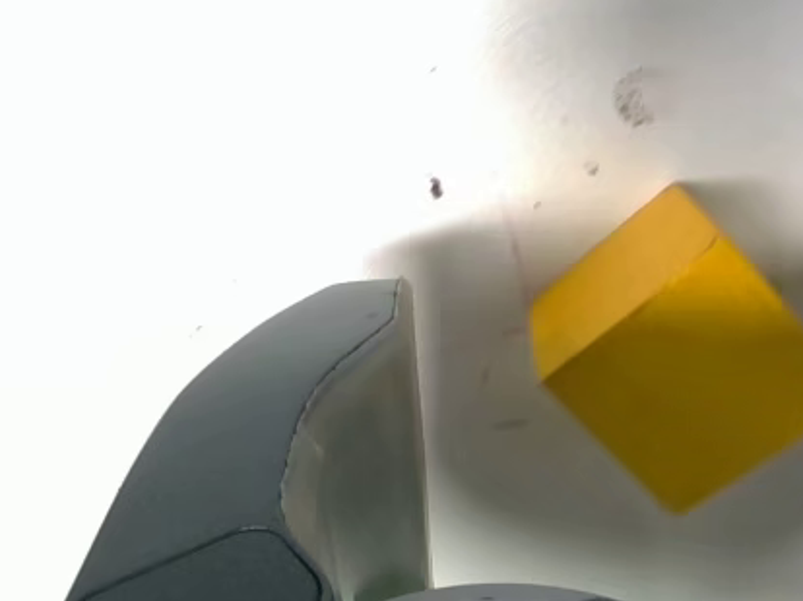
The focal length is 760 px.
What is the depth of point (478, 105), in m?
0.154
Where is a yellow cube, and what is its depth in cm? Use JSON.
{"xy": [685, 347], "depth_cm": 13.0}
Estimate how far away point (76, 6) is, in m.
0.153
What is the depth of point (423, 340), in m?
0.178
